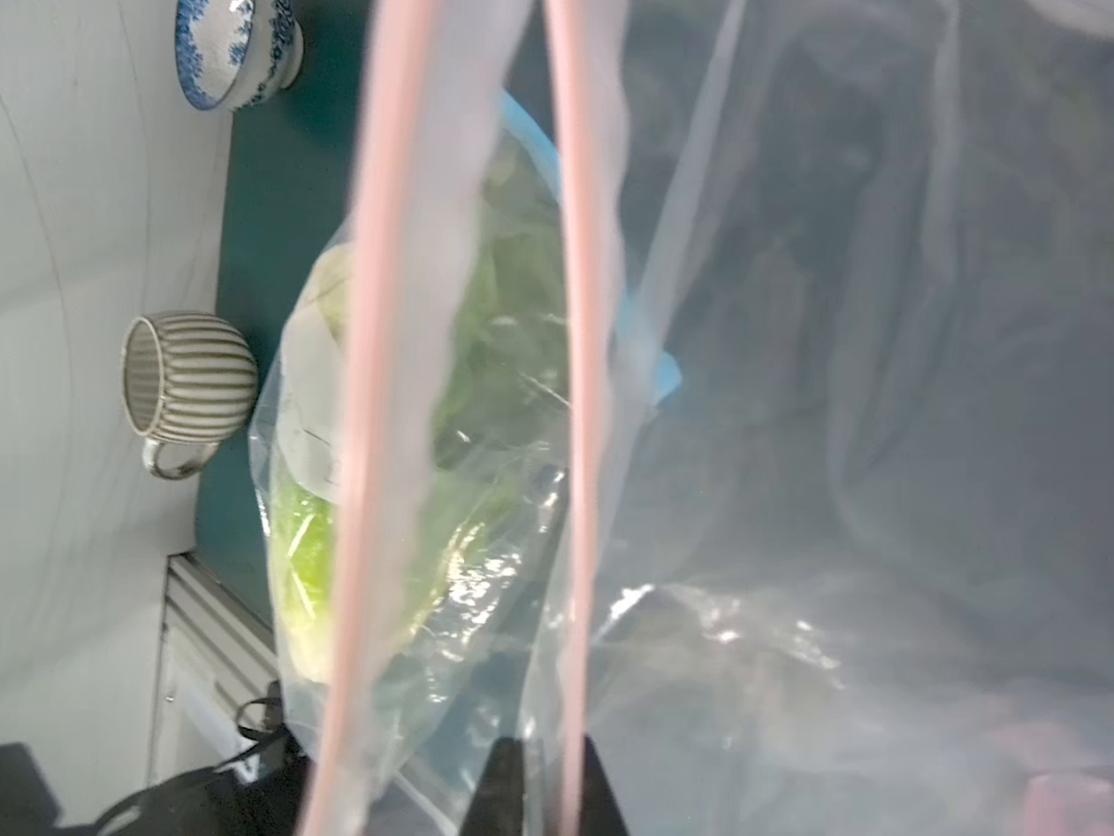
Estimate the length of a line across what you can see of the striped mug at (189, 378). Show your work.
Physical size ≈ 13.4 cm
Opposite edges: (189, 312), (189, 475)
Size in the image = 475 - 312 = 163 px
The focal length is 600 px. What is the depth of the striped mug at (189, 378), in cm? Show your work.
Distance from the camera = focal length × physical size / size in the image = 600 × 13.4 / 163 = 49.3 cm
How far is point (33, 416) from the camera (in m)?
0.506
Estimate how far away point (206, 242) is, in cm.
56.5
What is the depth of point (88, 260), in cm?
50.5
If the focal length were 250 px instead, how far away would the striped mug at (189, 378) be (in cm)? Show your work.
Distance from the camera = focal length × physical size / size in the image = 250 × 13.4 / 163 = 20.6 cm
